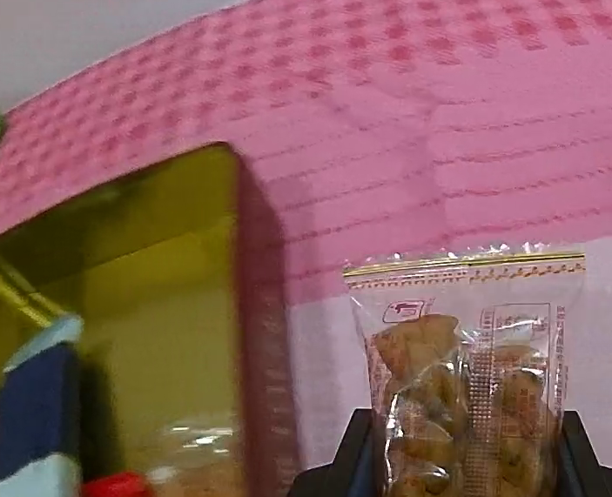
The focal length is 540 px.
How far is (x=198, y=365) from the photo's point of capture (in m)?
0.220

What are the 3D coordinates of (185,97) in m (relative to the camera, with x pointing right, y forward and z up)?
(-0.085, 0.345, 0.099)

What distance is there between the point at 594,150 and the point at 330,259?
0.421ft

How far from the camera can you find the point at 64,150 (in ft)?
1.221

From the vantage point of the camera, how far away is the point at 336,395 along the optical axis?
19.3cm

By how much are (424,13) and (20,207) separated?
0.308 m

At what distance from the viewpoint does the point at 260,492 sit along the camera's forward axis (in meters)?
0.141

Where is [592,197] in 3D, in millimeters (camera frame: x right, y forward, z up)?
(118, 200, 23)

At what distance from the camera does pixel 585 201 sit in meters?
0.200

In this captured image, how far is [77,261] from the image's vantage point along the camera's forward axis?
0.271m

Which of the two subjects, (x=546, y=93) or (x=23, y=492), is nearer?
(x=23, y=492)

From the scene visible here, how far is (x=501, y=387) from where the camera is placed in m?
0.102

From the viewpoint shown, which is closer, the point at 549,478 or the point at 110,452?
the point at 549,478

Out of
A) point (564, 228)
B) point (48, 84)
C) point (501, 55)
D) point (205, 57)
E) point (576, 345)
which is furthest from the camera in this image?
point (48, 84)

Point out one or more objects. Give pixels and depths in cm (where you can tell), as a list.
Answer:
- clear snack bag (461,436)
- gold-lined tin (200,253): 25.4 cm

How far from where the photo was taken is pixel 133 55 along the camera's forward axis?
426 millimetres

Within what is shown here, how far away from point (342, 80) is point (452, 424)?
0.778ft

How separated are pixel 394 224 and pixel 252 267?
6.7 cm
